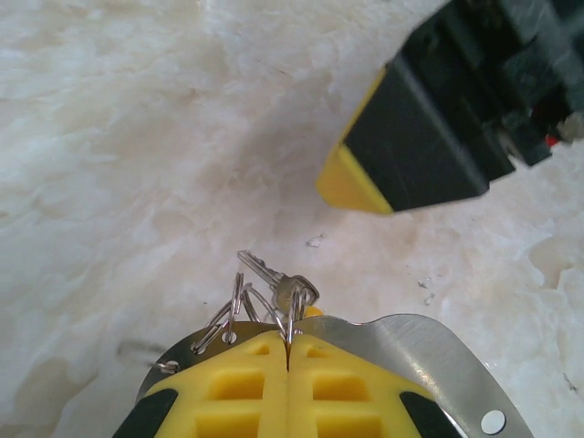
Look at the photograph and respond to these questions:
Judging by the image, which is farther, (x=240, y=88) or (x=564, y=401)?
(x=240, y=88)

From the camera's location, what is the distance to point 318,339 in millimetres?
87

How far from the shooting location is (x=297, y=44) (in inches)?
13.18

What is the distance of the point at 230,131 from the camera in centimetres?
26.4

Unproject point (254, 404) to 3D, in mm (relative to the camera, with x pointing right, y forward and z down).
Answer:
(-5, 61, 31)

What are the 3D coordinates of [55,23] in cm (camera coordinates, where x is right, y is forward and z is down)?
(-19.4, 29.9, -16.7)

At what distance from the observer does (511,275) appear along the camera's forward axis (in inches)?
9.22

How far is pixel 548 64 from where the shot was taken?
0.346 ft

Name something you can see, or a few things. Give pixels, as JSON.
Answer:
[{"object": "large thin grey metal hoop", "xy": [416, 345]}]

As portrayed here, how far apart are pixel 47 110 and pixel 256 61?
0.167 m

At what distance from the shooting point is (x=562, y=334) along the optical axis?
0.712ft

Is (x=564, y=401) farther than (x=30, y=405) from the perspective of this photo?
Yes

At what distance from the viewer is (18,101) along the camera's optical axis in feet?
0.820

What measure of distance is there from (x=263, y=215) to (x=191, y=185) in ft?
0.169

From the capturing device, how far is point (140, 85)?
0.904 ft

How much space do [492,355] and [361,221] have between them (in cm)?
10.9

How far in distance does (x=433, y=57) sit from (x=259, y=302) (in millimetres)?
149

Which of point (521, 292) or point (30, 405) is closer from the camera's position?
point (30, 405)
